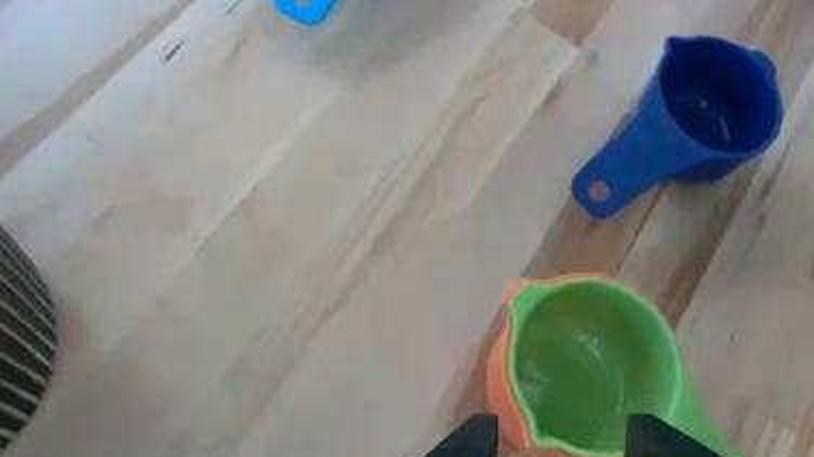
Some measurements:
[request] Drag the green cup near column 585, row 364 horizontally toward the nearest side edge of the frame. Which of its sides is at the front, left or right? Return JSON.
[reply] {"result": "right"}
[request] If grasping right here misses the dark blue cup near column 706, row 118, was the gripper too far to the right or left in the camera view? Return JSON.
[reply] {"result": "left"}
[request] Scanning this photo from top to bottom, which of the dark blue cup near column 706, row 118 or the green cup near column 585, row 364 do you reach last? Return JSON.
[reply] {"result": "the green cup"}
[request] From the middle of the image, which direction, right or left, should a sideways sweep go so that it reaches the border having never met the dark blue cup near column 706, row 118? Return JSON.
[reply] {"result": "left"}
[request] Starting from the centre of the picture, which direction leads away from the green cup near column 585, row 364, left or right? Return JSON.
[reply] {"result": "left"}
